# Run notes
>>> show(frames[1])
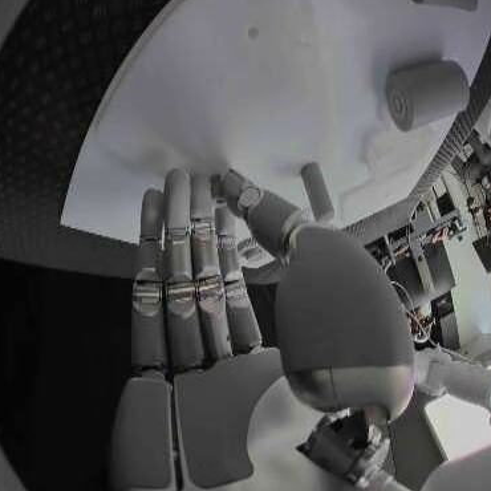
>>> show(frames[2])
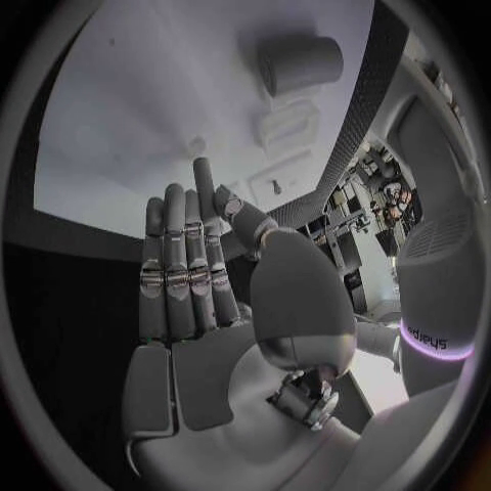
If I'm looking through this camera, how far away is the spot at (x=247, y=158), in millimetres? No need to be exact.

roughly 165mm

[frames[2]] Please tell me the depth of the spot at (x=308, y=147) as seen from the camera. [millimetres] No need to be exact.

roughly 176mm

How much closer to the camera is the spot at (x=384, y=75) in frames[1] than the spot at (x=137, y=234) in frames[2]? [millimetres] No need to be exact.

137mm

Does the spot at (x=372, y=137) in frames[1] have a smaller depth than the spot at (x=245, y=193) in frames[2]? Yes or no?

yes

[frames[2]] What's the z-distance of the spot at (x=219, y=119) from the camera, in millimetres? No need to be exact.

roughly 104mm

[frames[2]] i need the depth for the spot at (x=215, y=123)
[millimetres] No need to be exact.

roughly 107mm

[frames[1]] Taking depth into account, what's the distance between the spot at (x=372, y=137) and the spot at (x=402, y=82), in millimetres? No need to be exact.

roughly 62mm

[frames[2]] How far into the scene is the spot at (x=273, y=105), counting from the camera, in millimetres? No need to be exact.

roughly 107mm

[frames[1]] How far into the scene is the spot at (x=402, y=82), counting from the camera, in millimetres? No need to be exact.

roughly 62mm

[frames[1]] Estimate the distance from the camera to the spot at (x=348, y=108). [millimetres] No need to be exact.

roughly 94mm

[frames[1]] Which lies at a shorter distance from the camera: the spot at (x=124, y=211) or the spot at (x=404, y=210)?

the spot at (x=124, y=211)

